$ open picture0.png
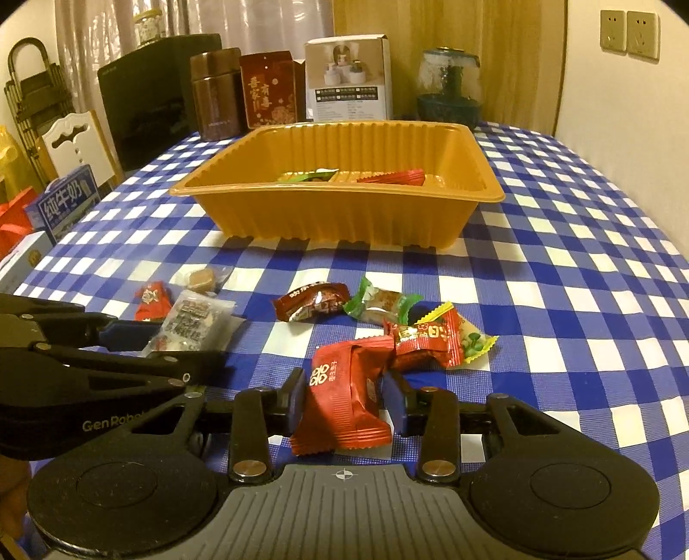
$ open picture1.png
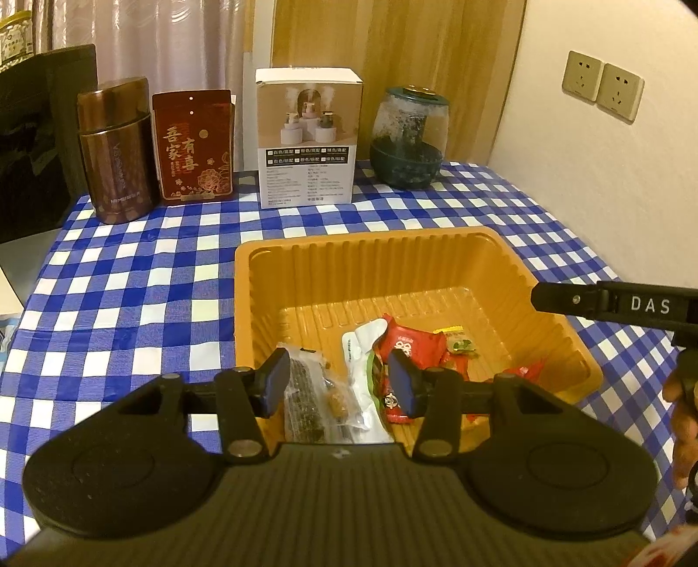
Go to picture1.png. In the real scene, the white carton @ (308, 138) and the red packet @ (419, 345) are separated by 290 millimeters, point to point.
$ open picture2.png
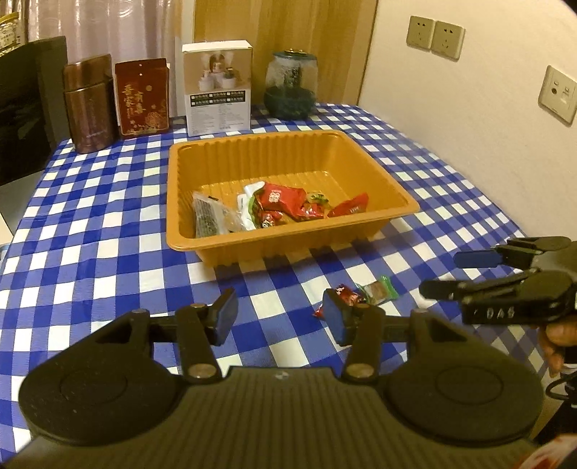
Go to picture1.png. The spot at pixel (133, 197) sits 375 millimeters from the camera.
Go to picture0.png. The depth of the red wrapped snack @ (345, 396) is 124 millimeters.
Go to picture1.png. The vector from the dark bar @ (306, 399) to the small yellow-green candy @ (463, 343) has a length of 153 millimeters.
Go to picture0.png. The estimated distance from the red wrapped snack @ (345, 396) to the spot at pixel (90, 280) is 299 millimeters.
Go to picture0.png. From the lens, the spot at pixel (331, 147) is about 379 millimeters away.
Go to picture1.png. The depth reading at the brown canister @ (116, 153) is 327 millimeters.
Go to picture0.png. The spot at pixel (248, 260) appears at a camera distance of 267 millimeters.
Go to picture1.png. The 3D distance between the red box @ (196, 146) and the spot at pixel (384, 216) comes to 280 millimeters.
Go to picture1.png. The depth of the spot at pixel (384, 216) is 459 millimeters.
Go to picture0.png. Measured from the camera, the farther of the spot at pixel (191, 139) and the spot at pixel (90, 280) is the spot at pixel (191, 139).
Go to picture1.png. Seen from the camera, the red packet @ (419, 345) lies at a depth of 260 millimeters.
